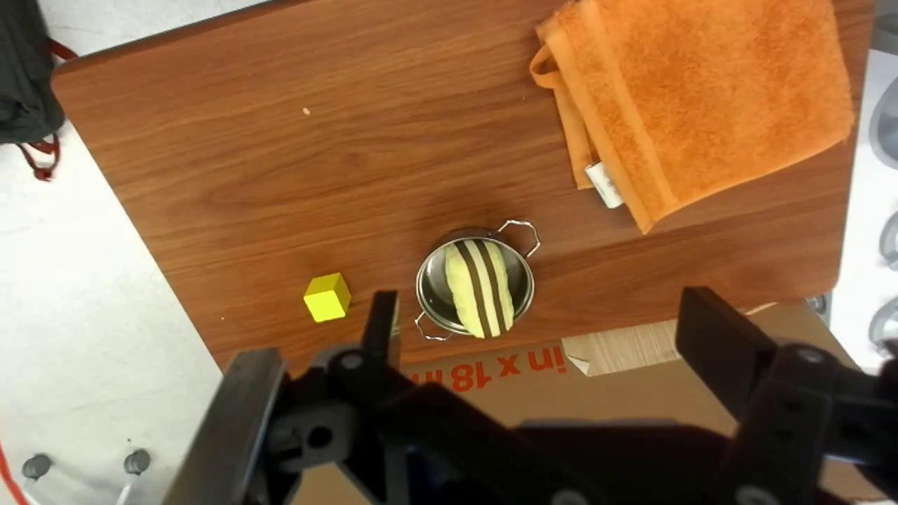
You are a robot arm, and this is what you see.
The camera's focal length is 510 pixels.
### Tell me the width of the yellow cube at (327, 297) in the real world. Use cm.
4.1cm

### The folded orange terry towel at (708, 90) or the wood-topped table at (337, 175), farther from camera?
the wood-topped table

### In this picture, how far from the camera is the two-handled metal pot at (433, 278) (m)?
0.463m

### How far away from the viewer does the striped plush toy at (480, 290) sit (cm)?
40.7cm

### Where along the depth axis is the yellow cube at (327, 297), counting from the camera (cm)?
45.3cm

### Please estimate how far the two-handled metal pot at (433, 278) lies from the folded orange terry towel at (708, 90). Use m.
0.260m

